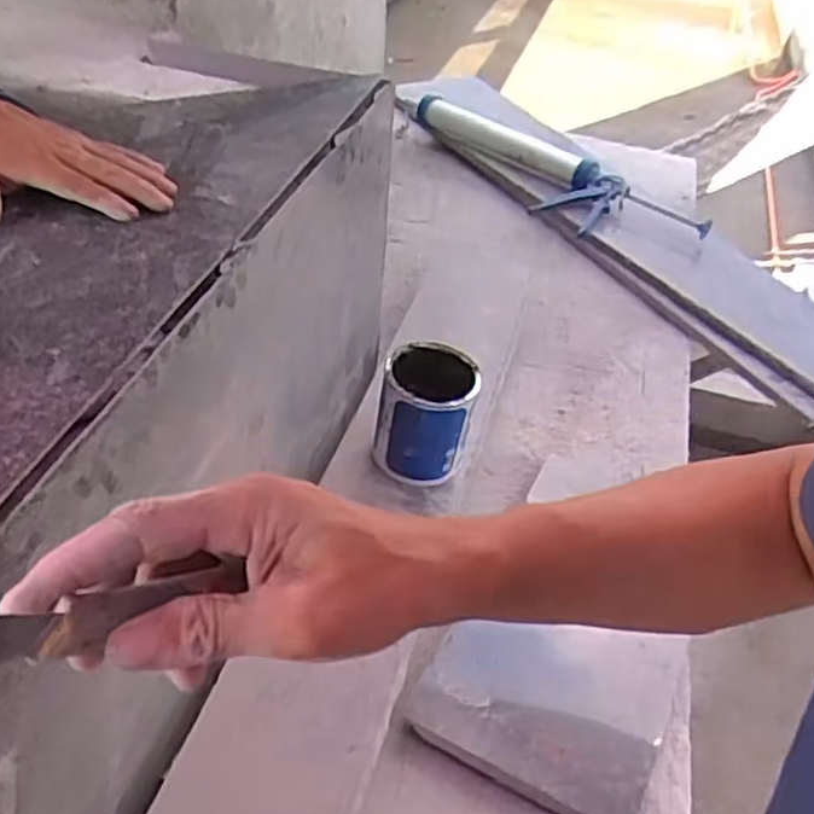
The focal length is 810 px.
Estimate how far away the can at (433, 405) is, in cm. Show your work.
Opposite edges: (426, 341), (426, 487)
Real size ≈ 15.6 cm
Size in the image = 487 − 341 = 146 px
Distance = focal length × real size ÷ size in the image = 810 × 15.6 ÷ 146 = 86.5 cm
